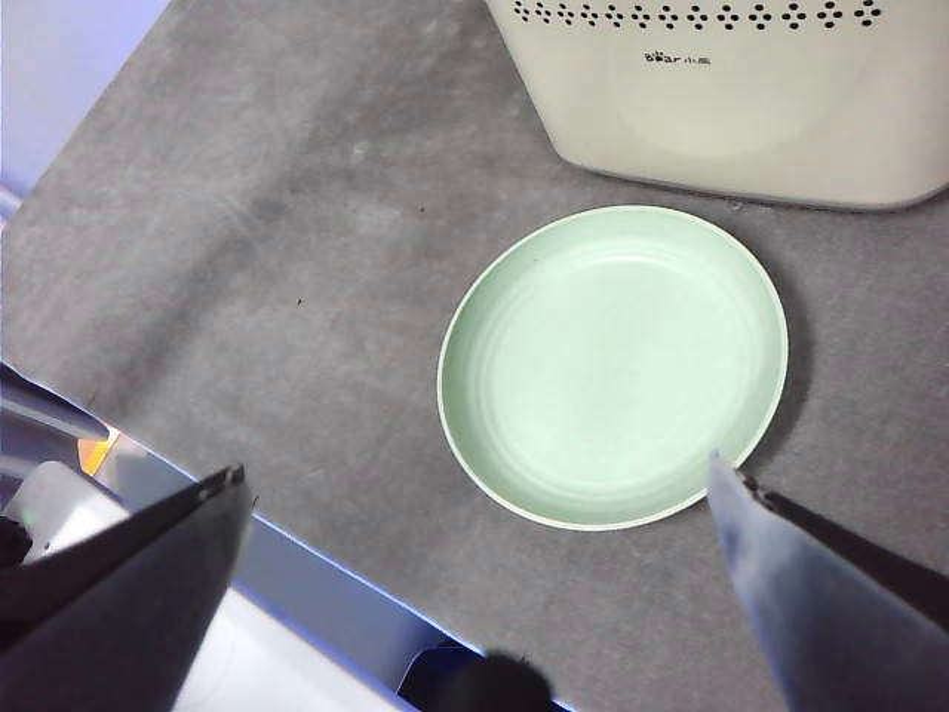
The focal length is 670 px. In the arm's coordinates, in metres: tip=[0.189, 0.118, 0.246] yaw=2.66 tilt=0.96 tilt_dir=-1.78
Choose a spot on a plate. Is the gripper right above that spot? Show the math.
Plate: at (614, 367)
Going straight down, the gripper lands at: (658, 642)
Offset right in the picture ~ -0.003 m
Offset up in the picture ~ 0.145 m
Picture right, in the arm's axes = (cos(yaw), sin(yaw)) = (cos(2.66), sin(2.66)) = (-0.886, 0.463)
Picture up, in the arm's axes = (-sin(yaw), cos(yaw)) = (-0.463, -0.886)
Move = offset right * picture right + offset up * picture up = -0.003 * (-0.886, 0.463) + 0.145 * (-0.463, -0.886) = (-0.064, -0.130) m
Goal = tip + move = (0.189, 0.118) + (-0.064, -0.130) = (0.125, -0.012) m
Length of the move = sqrt((-0.064)**2 + (-0.130)**2) = 0.145 m
Lined up (within 0.02 m)? 0.145 >= 0.02, so no
